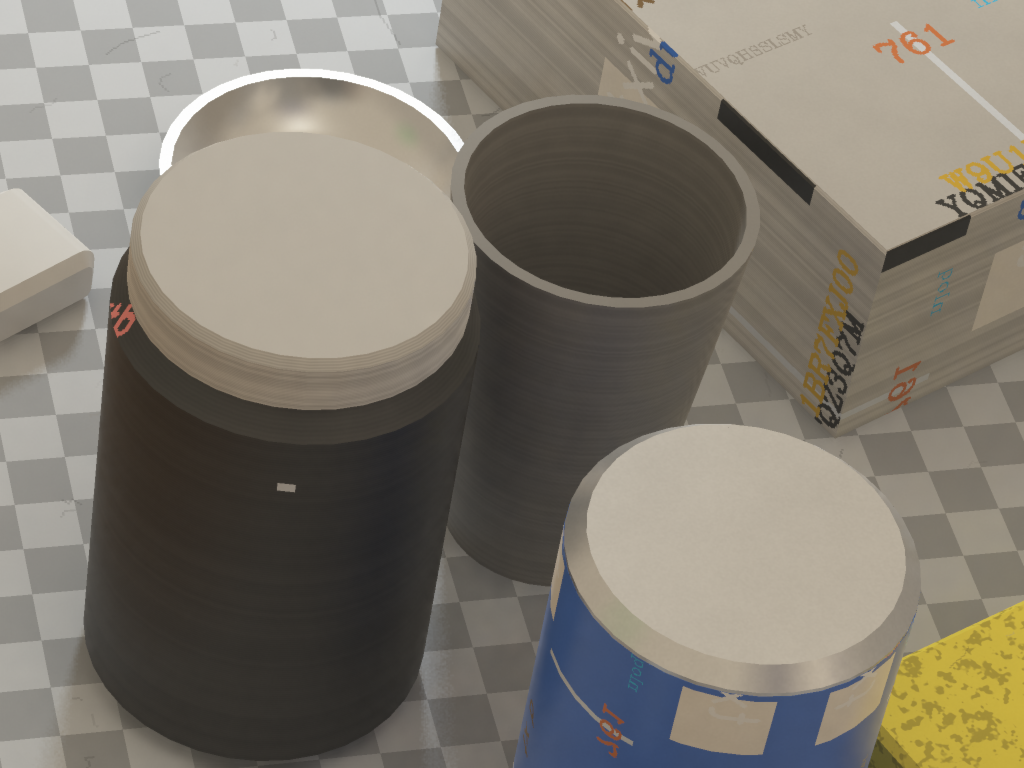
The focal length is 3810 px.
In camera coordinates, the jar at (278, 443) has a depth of 77.9 cm.
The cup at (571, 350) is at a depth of 84.0 cm.
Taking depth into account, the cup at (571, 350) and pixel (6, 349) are 17.0 cm apart.
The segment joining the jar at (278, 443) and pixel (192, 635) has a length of 6.7 cm.
